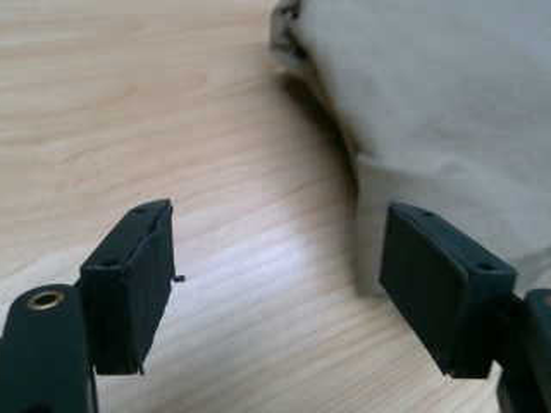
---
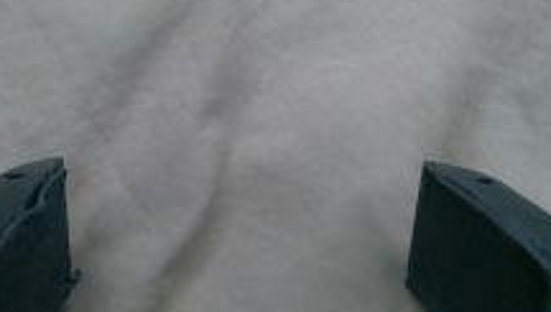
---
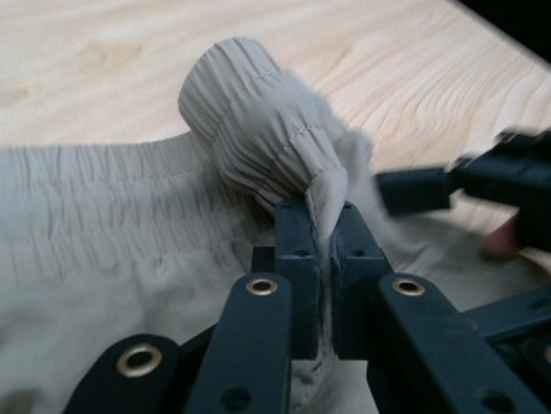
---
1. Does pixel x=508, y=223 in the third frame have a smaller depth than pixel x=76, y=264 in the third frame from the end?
No.
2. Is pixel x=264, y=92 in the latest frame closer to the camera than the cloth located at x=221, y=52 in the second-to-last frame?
Yes.
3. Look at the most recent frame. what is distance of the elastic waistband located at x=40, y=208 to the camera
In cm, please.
15.5
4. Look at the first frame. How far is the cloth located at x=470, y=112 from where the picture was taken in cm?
17.1
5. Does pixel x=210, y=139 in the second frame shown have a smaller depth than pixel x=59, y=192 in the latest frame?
Yes.
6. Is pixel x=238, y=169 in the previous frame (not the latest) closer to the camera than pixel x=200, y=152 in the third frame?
Yes.
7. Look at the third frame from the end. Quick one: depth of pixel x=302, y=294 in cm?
15.1
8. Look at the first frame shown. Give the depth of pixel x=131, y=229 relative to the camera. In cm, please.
7.9
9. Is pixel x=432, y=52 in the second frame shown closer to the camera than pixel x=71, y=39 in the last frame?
Yes.
